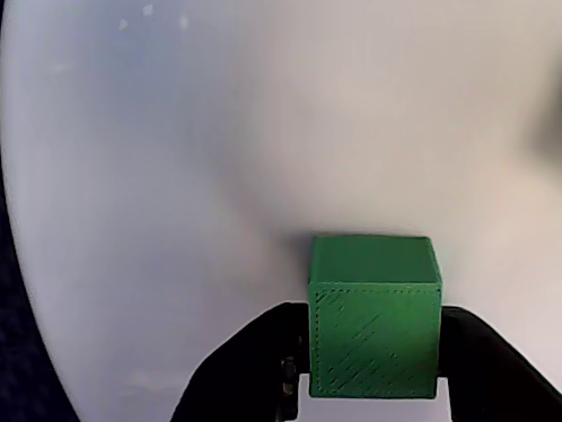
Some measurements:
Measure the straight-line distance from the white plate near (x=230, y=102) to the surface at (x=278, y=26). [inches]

It's about 0.6 in.

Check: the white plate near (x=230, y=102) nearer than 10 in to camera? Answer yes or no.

Yes.

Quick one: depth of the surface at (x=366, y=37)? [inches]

3.7 in from the camera.

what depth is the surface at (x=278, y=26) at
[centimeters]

I'd estimate 9.8 cm.

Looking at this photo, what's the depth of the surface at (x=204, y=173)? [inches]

Estimated at 4.3 in.

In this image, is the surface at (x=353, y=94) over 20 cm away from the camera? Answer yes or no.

No.

